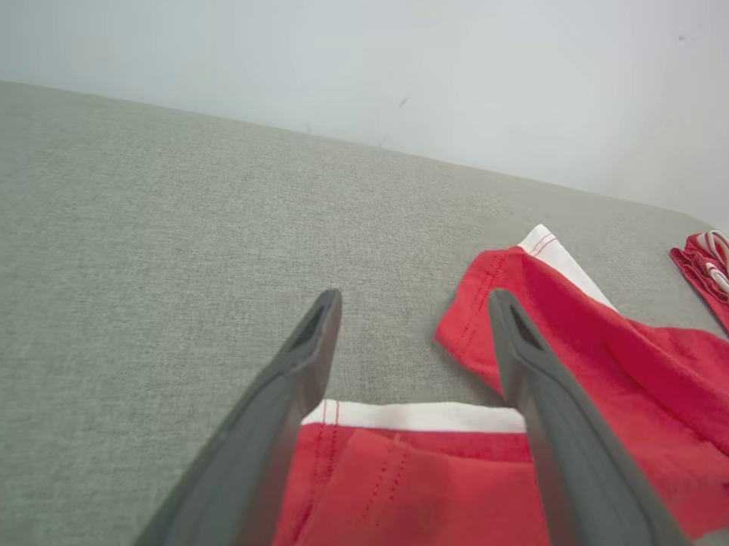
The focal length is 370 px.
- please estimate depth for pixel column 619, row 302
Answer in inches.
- 10.1 inches.
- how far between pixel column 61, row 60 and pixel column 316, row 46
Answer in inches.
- 11.1 inches.
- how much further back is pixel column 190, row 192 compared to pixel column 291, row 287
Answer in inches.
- 1.4 inches.
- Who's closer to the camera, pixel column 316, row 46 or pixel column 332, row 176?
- Pixel column 332, row 176.
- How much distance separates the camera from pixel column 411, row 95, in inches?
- 19.4 inches.
